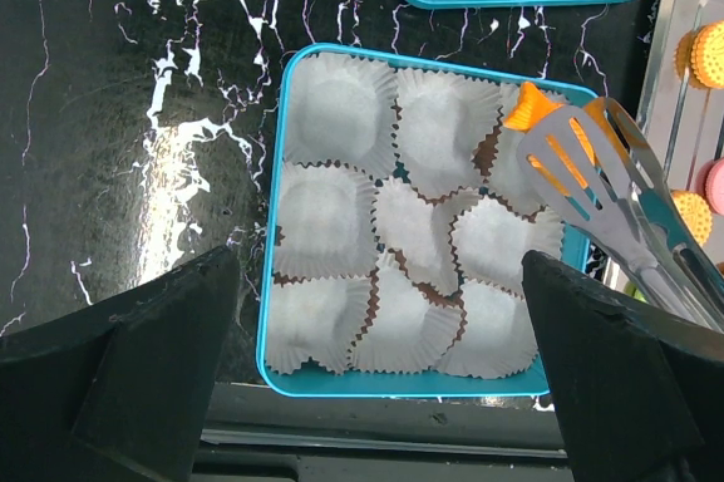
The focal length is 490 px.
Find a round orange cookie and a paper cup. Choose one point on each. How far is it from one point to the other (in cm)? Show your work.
Round orange cookie: at (723, 43), depth ~ 34.4 cm
Paper cup: at (341, 114), depth ~ 28.9 cm
Difference across the image ~ 27.2 cm
Depth difference = 34.4 - 28.9 = 5.5 cm
Straight-line distance = sqrt(difference across the image**2 + depth difference**2) = sqrt(27.2**2 + 5.5**2) = 27.8 cm
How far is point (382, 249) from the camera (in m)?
0.29
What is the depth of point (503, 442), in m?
0.37
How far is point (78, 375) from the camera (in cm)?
7.1
